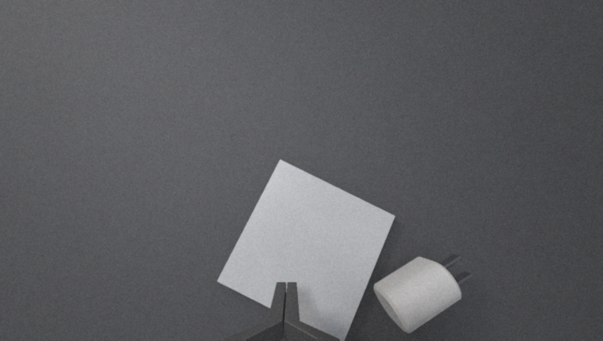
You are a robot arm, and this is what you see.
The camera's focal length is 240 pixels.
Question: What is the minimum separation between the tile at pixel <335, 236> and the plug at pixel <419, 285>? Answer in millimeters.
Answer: 5

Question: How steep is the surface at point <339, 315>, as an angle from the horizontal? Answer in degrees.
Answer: 0

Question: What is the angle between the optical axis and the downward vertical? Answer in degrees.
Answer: 10

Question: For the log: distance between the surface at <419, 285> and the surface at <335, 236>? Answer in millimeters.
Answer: 58

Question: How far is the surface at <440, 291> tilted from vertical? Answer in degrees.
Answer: 85

